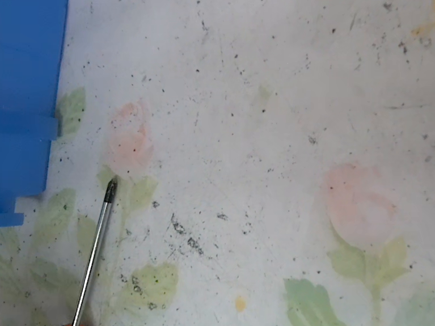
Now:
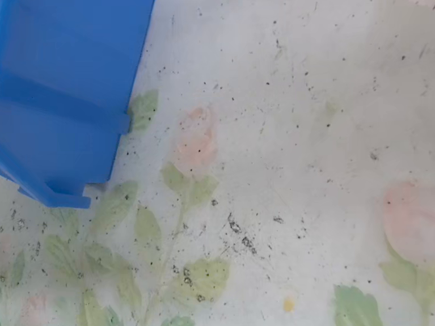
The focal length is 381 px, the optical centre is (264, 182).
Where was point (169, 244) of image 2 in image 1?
[114, 253]
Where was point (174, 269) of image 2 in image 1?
[122, 278]
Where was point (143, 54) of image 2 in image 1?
[65, 49]
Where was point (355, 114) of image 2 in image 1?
[290, 96]
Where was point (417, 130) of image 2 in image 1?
[354, 107]
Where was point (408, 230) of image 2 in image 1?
[353, 215]
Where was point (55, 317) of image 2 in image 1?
out of view
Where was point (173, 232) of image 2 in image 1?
[117, 239]
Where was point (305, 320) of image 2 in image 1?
[259, 318]
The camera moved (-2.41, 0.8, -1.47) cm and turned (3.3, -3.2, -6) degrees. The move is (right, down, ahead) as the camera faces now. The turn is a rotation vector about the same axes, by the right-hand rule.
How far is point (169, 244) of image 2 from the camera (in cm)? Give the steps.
Match in image 1: (114, 253)
Lens distortion: small, but non-square pixels can throw off triangulation
Depth ≈ 28.4 cm
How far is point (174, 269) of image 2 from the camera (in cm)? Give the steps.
Match in image 1: (122, 278)
Lens distortion: small, but non-square pixels can throw off triangulation
Depth ≈ 27.9 cm
